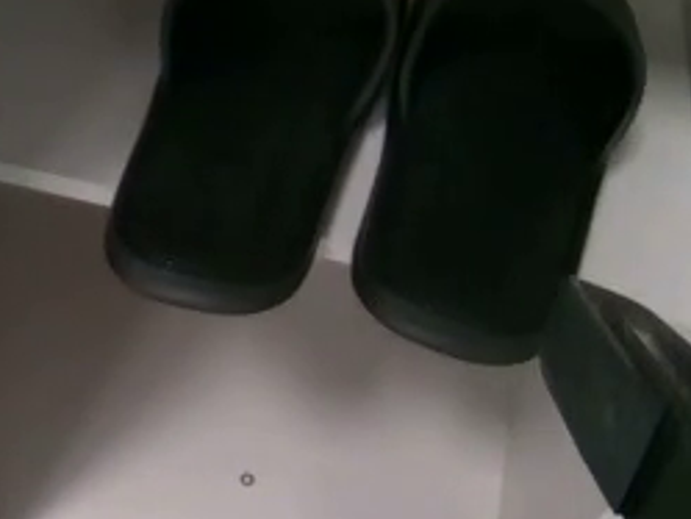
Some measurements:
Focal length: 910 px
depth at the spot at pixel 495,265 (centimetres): 34.3
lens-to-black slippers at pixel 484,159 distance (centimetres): 37.0
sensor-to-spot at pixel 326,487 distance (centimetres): 52.8
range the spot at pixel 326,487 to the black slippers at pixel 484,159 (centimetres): 24.0
